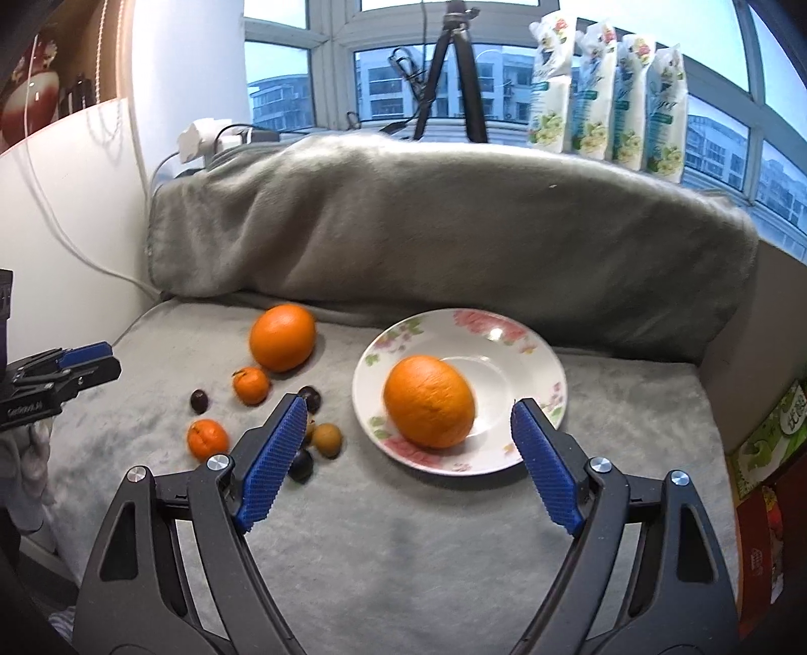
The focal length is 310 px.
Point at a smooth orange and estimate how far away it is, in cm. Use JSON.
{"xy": [429, 403], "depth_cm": 18.7}
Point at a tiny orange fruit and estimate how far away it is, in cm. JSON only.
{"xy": [250, 383], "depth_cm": 25.9}
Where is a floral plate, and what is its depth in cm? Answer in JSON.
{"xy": [505, 362], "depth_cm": 28.1}
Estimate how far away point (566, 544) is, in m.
0.15
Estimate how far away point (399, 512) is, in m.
0.19
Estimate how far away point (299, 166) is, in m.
0.28
